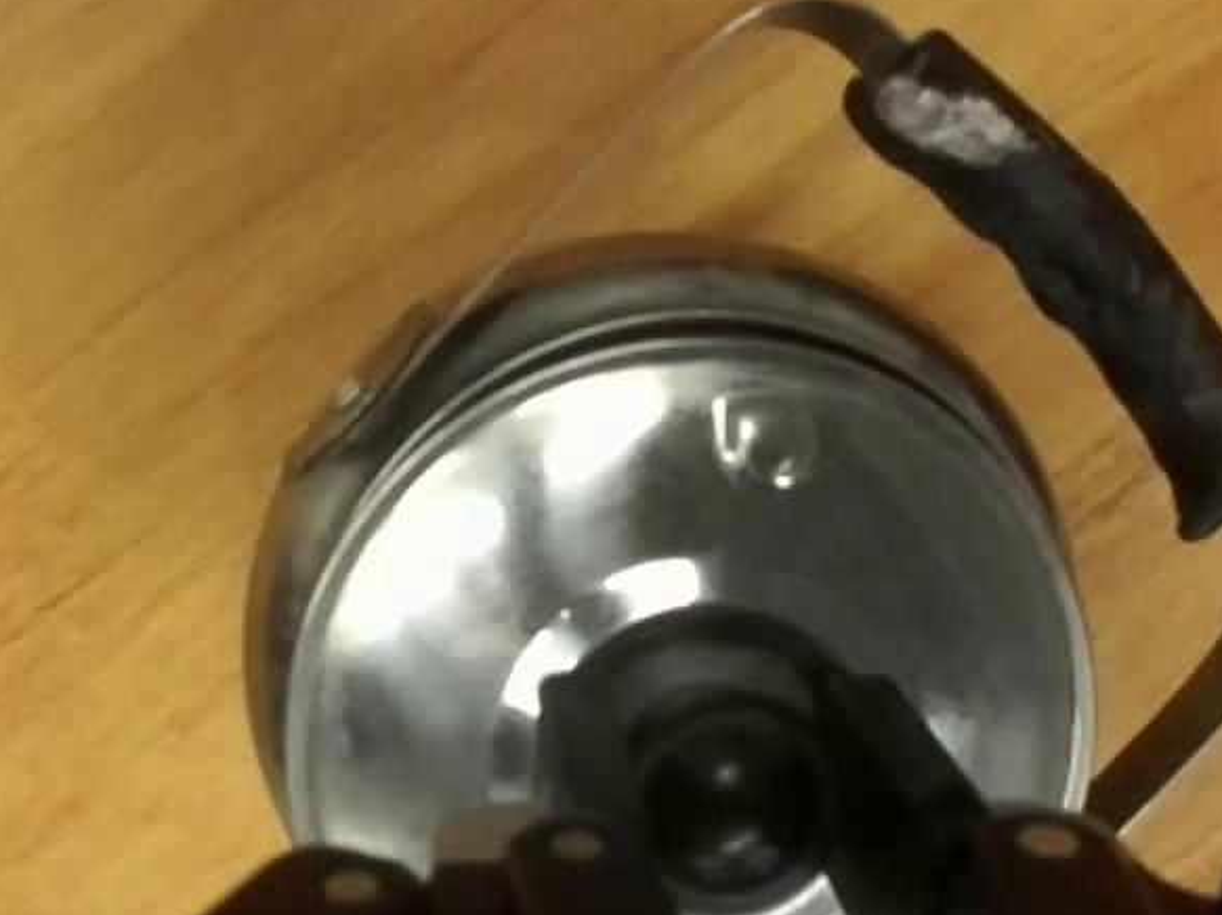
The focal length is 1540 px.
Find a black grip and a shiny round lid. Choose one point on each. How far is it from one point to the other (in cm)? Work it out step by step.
Black grip: at (950, 126), depth: about 18.2 cm
Shiny round lid: at (670, 473), depth: about 17.2 cm
Difference across the image: about 5.4 cm
Depth difference = 18.2 - 17.2 = 1.0 cm
Distance = sqrt(difference across the image^2 + depth difference^2) = sqrt(5.4^2 + 1.0^2) = 5.5 cm
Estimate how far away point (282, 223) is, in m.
0.244
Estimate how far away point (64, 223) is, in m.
0.242
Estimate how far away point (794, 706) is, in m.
0.169
